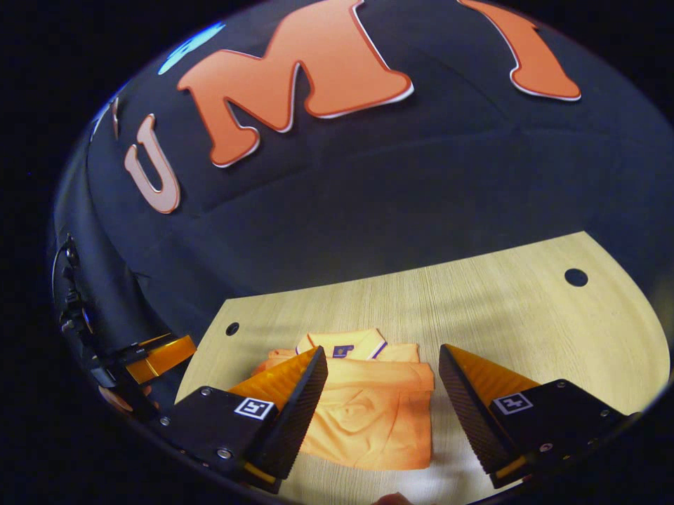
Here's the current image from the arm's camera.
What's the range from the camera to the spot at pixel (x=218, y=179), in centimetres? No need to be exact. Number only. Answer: 37
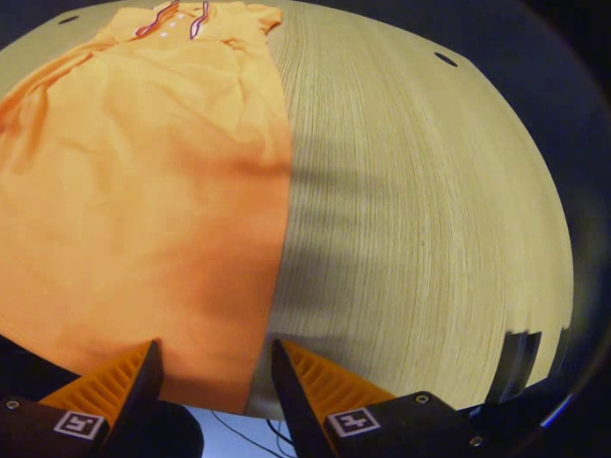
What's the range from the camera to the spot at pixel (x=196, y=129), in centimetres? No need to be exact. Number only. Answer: 17
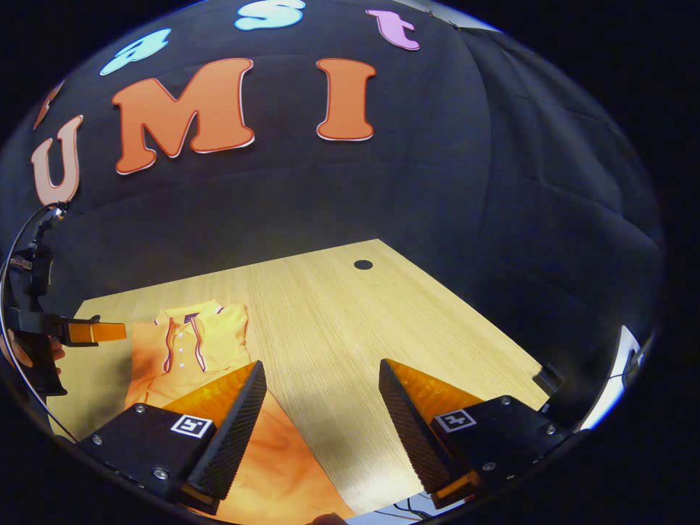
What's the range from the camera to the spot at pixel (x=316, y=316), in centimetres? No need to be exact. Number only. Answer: 44
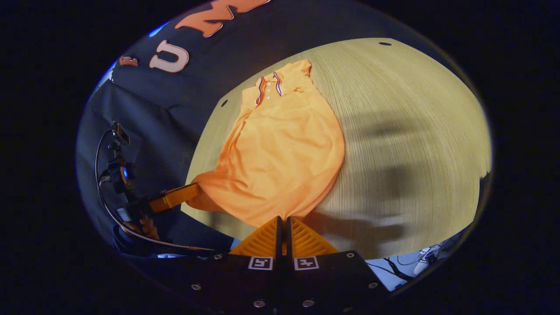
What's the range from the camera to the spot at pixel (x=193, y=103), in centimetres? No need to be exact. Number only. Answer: 70
